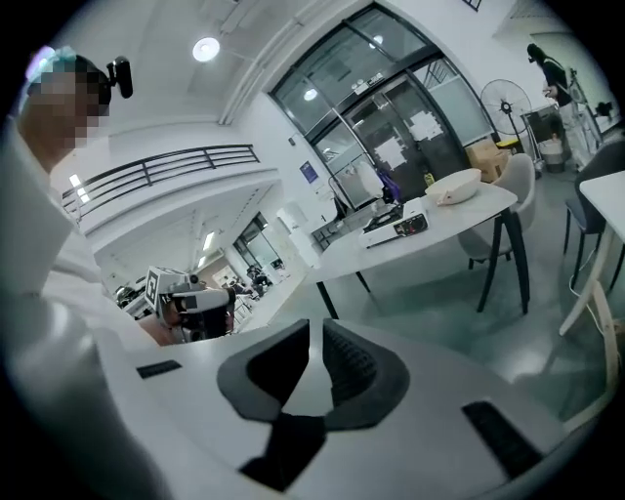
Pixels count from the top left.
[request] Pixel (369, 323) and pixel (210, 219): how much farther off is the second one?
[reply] 2.22 meters behind.
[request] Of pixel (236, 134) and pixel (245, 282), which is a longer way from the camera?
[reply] Pixel (245, 282), I'd say.
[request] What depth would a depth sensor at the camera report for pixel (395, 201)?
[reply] Approximately 2.41 meters.
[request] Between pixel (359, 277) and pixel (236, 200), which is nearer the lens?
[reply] Pixel (359, 277) is closer to the camera.
